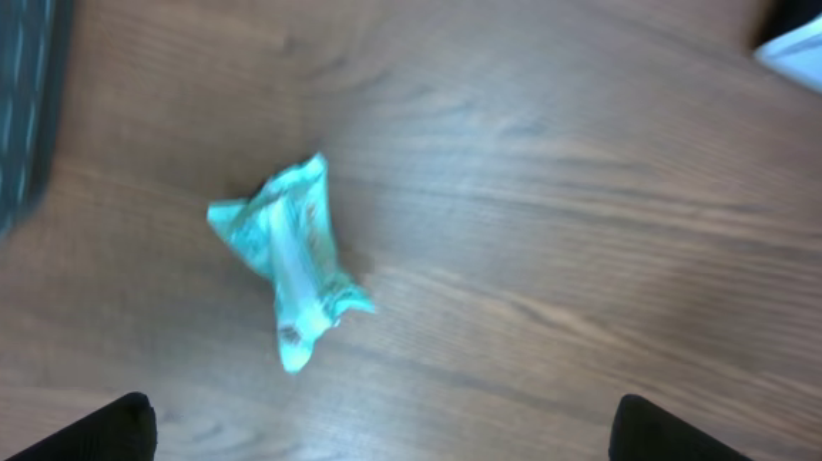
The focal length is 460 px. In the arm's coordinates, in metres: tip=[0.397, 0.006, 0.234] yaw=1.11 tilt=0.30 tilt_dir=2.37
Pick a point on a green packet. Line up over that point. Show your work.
Green packet: at (271, 226)
Where the gripper would land: (344, 245)
Offset right in the image ~ -0.046 m
Offset up in the image ~ 0.018 m
Image right, in the arm's axes = (cos(yaw), sin(yaw)) = (cos(1.11), sin(1.11)) = (0.445, 0.896)
Image up, in the arm's axes = (-sin(yaw), cos(yaw)) = (-0.896, 0.445)
Move = offset right * image right + offset up * image up = -0.046 * (0.445, 0.896) + 0.018 * (-0.896, 0.445) = (-0.037, -0.033) m
New position = tip + move = (0.397, 0.006) + (-0.037, -0.033) = (0.360, -0.027) m
Length of the move = sqrt((-0.037)**2 + (-0.033)**2) = 0.050 m
Lined up before the move (within 0.02 m)? 0.050 >= 0.02, so no
